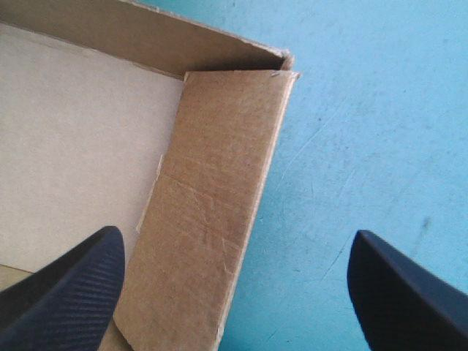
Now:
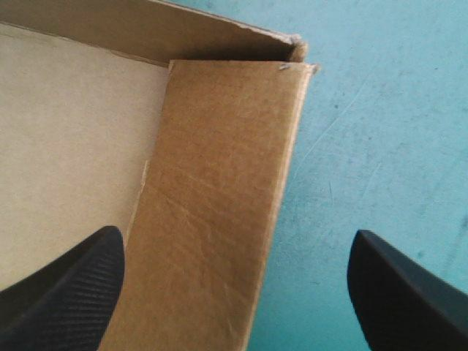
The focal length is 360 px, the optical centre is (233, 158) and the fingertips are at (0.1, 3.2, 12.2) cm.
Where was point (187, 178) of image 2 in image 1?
[196, 164]
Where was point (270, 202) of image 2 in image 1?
[259, 174]
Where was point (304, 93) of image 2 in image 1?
[289, 94]
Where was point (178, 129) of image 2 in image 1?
[189, 126]
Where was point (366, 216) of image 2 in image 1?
[341, 214]
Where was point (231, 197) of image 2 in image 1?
[230, 173]
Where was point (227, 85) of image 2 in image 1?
[231, 89]
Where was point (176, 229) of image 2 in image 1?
[185, 204]
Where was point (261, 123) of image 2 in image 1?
[256, 117]
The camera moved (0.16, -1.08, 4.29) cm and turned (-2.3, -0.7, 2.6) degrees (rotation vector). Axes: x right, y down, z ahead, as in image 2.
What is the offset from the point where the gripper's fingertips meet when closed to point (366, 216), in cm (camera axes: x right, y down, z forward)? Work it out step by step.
Same point in image 1: (341, 214)
Lens distortion: small
Without the rotation = (341, 214) rotated by (2.3, 0.7, -2.6) degrees = (347, 194)
Disparity in y = 194 − 216 = -22 px
Pixels from centre = 194 − 158 = 36 px
Depth = (focal length × move down − pixels from centre × move ahead) / disparity = (360 × (-1.08) − 36 × 4.29) / (-22) = (-388.8 − 154.44) / (-22) = -543.24 / (-22) = 24.7 cm
Right of the camera = (x − centre x) × depth / focal length = (366 − 233) × 24.7 / 360 = 9.1 cm
Down from the camera = (y − centre y) × depth / focal length = (216 − 158) × 24.7 / 360 = 4.0 cm
From the fingertips = (right, down, depth) − fingertips = (9.1, 4.0, 24.7) − (0.1, 3.2, 12.2) = (9.0, 0.8, 12.5) cm
Between the fingers? no
